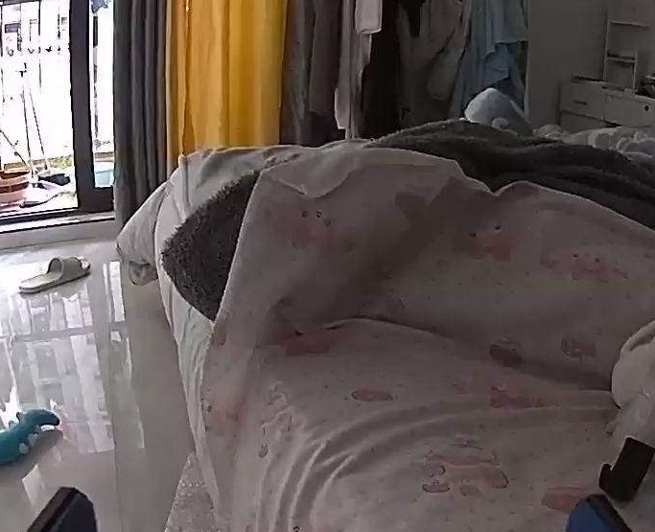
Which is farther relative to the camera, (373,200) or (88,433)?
(88,433)

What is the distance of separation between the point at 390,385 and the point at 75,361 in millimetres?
1071

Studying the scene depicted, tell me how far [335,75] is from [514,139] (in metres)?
1.463

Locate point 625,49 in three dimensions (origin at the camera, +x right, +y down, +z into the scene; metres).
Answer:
(1.396, -1.060, 2.415)

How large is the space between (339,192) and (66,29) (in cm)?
206.4

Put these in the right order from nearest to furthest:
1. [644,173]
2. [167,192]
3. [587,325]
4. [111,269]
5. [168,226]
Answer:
[587,325] < [644,173] < [168,226] < [167,192] < [111,269]

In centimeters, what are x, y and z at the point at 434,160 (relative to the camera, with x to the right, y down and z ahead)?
(8.9, -8.9, 48.5)

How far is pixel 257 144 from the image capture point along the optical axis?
2.073 metres

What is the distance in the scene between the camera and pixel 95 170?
221.7cm

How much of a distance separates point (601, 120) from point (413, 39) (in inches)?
37.28

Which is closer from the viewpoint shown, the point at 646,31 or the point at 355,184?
the point at 355,184

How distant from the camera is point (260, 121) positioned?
2050mm

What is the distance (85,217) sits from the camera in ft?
7.079

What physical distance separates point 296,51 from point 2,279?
126.4 centimetres

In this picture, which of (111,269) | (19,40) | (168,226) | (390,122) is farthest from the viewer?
(19,40)

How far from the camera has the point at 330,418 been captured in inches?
15.21

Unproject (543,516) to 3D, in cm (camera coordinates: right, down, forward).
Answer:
(11.4, 12.9, 27.5)

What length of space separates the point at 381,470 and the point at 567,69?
2.636m

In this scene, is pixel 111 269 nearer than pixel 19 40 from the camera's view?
Yes

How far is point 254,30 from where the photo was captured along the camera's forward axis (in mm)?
1936

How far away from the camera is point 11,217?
2.216 metres

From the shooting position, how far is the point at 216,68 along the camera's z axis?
6.245 ft

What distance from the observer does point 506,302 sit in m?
0.461
